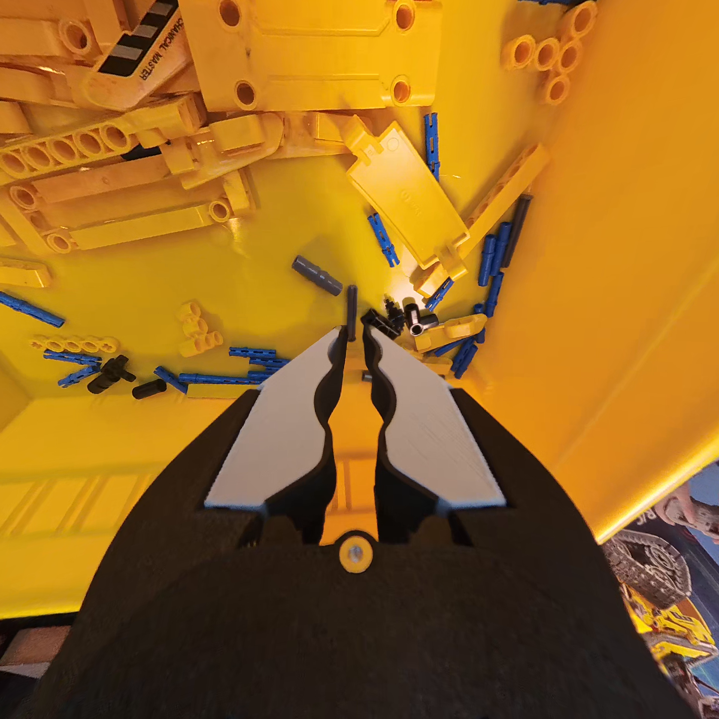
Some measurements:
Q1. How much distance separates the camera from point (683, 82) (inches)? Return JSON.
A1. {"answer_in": 3.0}

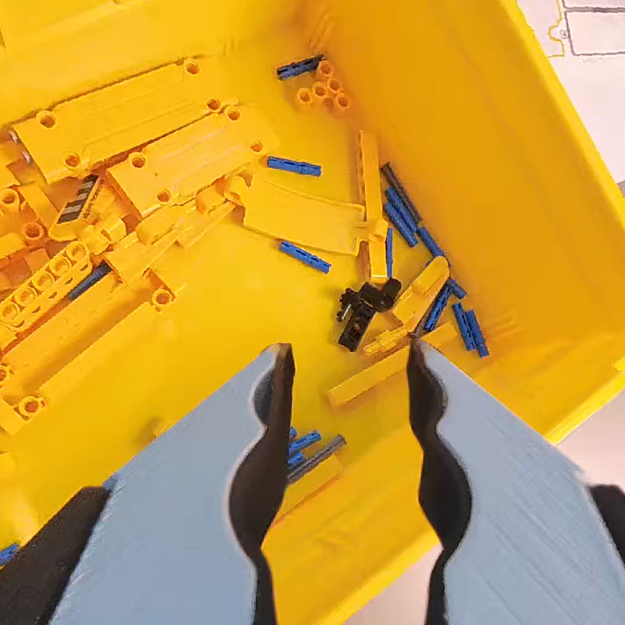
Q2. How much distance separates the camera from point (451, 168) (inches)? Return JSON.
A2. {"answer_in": 11.3}

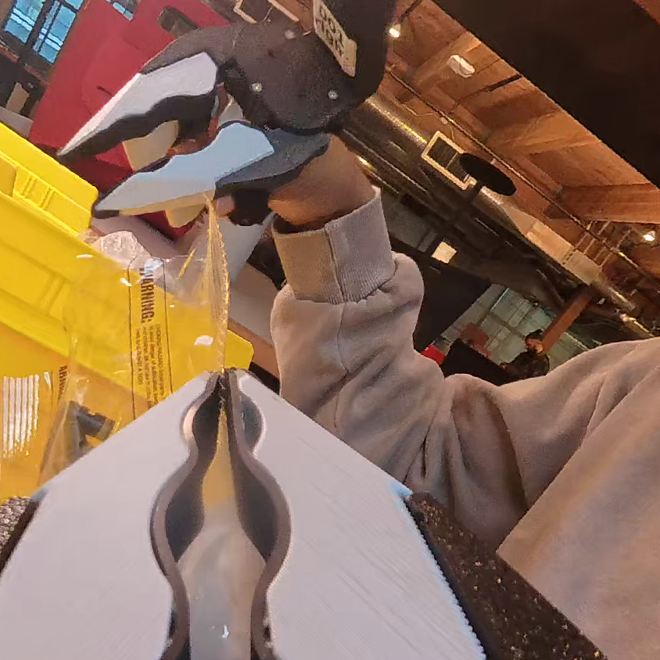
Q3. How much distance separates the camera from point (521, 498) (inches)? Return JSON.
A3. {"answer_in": 17.1}

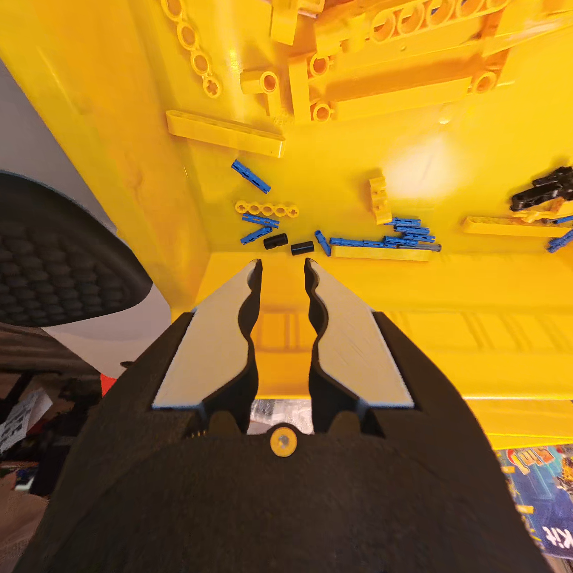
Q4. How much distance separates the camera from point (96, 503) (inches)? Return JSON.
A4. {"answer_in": 1.8}

